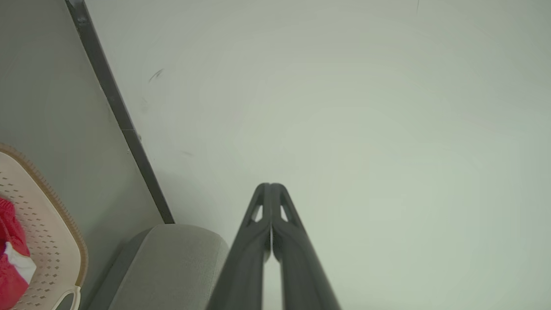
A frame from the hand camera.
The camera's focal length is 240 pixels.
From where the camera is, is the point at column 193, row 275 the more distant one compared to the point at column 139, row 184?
No
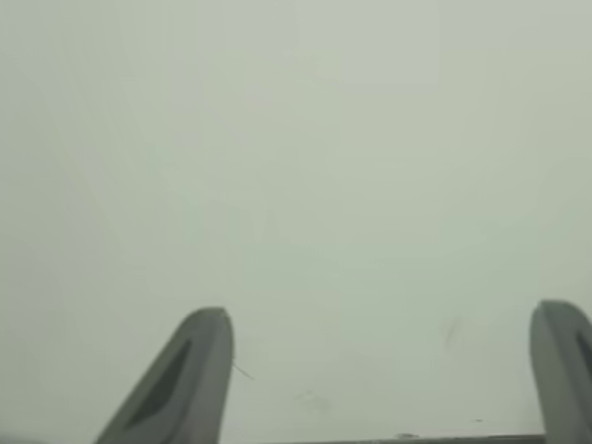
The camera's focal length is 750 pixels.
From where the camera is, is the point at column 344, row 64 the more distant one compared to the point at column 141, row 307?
No
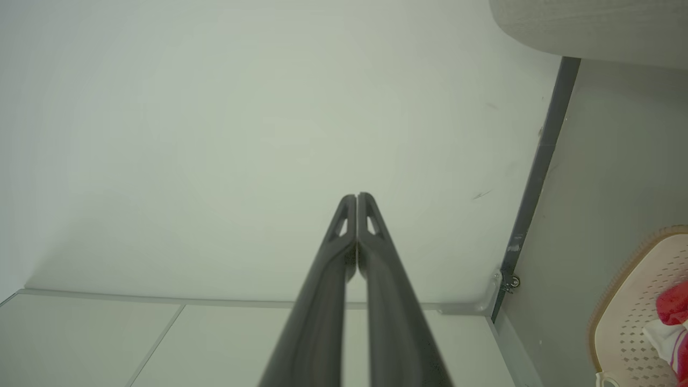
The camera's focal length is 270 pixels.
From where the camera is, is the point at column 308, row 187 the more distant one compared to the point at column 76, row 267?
No
